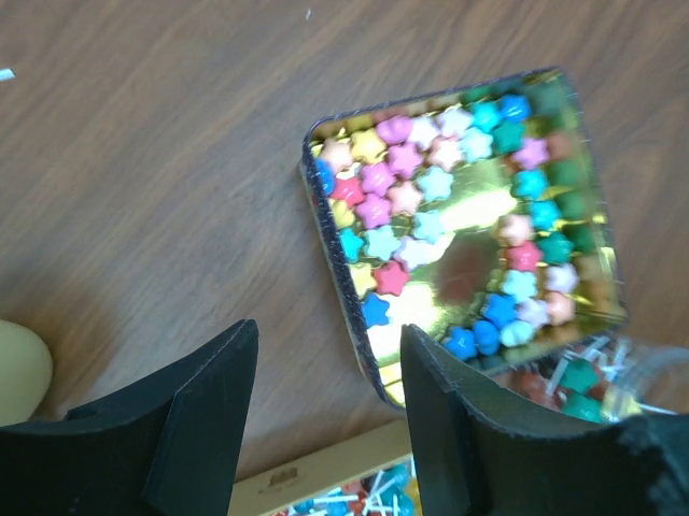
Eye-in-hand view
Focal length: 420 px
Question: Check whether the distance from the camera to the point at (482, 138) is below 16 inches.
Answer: yep

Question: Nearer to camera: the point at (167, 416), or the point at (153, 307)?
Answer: point at (167, 416)

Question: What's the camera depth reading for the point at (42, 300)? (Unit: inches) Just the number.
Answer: 9.9

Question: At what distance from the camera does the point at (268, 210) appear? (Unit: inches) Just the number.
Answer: 10.9

